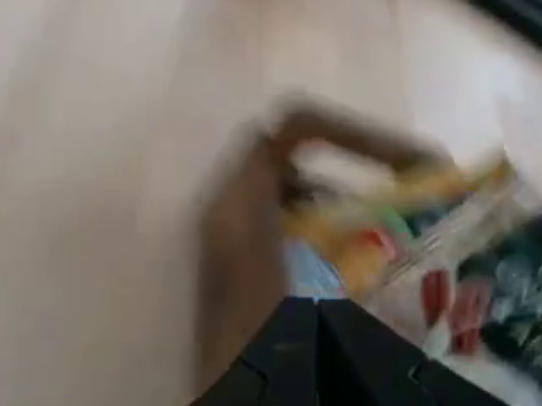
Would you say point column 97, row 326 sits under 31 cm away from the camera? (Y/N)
Y

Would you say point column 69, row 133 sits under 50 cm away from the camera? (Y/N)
Y

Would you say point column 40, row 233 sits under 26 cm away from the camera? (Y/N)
Y

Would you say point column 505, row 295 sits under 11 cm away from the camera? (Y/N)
N

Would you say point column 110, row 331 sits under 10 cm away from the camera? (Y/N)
N

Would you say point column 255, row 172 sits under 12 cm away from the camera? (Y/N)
N

